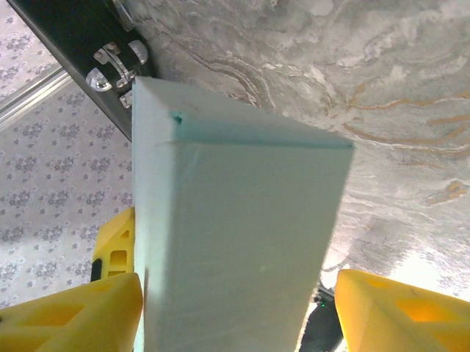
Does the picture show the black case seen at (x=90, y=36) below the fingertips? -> No
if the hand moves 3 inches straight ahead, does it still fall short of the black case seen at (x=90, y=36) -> Yes
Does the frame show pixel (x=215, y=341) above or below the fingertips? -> Below
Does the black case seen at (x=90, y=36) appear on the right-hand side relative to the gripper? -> No
